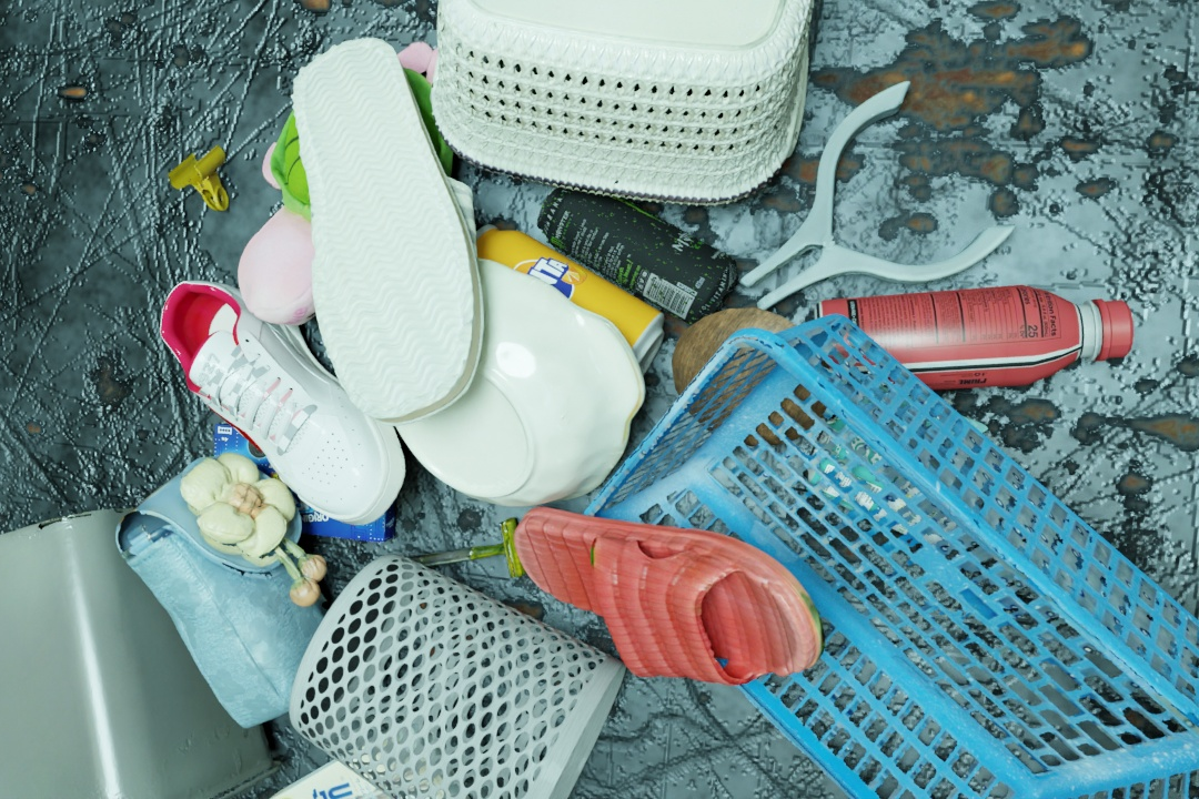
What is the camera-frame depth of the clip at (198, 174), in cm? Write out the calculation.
Edge pixels: (219, 145), (219, 211)
Real span across the line of sight: about 5.2 cm
Span in the image = 211 - 145 = 66 px
Focal length: about 1020 px
Distance = focal length * real span / span in the image = 1020 * 5.2 / 66 = 80.4 cm
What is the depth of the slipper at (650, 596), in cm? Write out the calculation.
Edge pixels: (533, 582), (820, 625)
Real span across the line of sight: about 18.2 cm
Span in the image = sqrt((820 - 533)^2 + (625 - 582)^2) = 290 px
Distance = focal length * real span / span in the image = 1020 * 18.2 / 290 = 64.0 cm
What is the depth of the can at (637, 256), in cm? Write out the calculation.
Edge pixels: (543, 200), (725, 298)
Real span across the line of sight: about 14.1 cm
Span in the image = sqrt((725 - 543)^2 + (298 - 200)^2) = 207 px
Distance = focal length * real span / span in the image = 1020 * 14.1 / 207 = 69.5 cm
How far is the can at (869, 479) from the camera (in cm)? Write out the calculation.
Edge pixels: (816, 434), (914, 524)
Real span across the line of sight: about 8.6 cm
Span in the image = sqrt((914 - 816)^2 + (524 - 434)^2) = 133 px
Distance = focal length * real span / span in the image = 1020 * 8.6 / 133 = 66.0 cm
